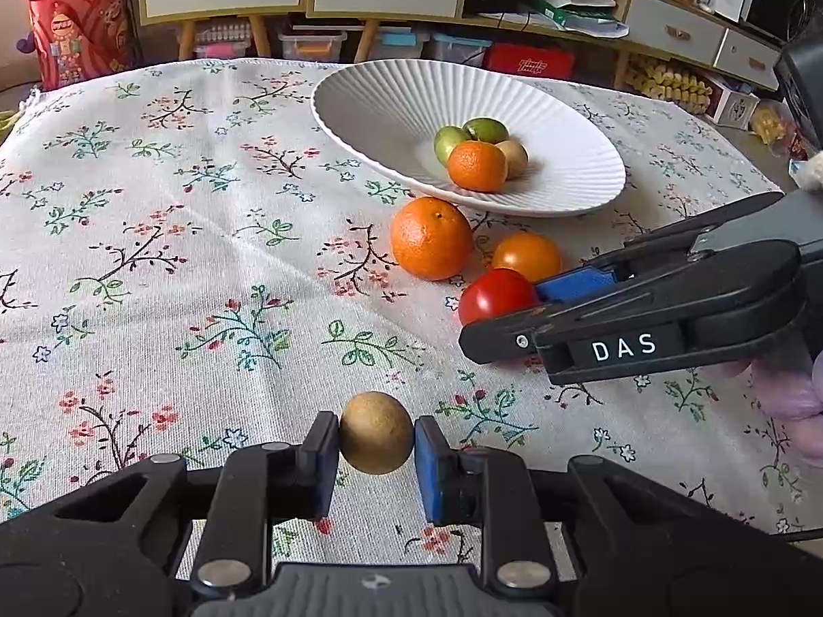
[request] On the screen, to get to the round brown fruit at (377, 425), which vertical direction does the floral cloth at (169, 269) need to take?
[reply] Down
[request] Compared with the red tomato at (498, 293), is the round brown fruit at (377, 425) down or up in the picture?
[reply] Down
[request] which direction does the round brown fruit at (377, 425) need to be dragged to reach the floral cloth at (169, 269), right or left?
[reply] Left
[request] Taking the floral cloth at (169, 269) as the fixed target, in which direction, right or left, must the large orange at (430, 232) travel within the frame?
[reply] Left
